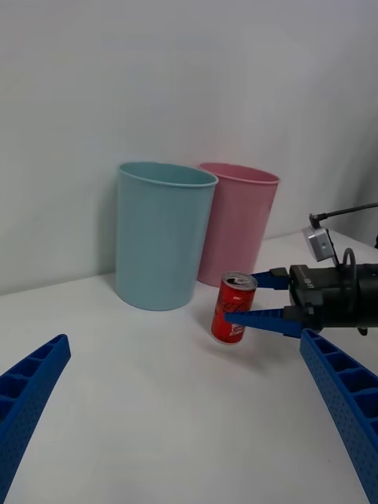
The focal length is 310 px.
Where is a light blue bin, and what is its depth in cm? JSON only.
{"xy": [161, 223], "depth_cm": 43.3}
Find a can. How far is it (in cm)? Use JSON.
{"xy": [235, 291], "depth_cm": 40.2}
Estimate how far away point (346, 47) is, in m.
0.777
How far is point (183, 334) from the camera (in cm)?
45.4
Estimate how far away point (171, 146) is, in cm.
57.0
